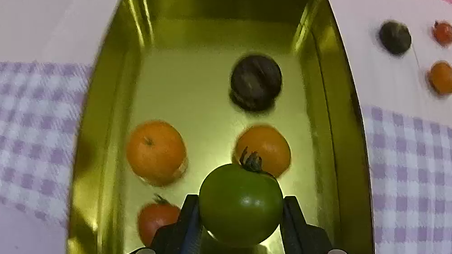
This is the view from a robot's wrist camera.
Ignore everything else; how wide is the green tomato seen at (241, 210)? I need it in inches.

About 1.4 inches

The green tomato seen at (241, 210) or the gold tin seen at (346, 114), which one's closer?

The green tomato

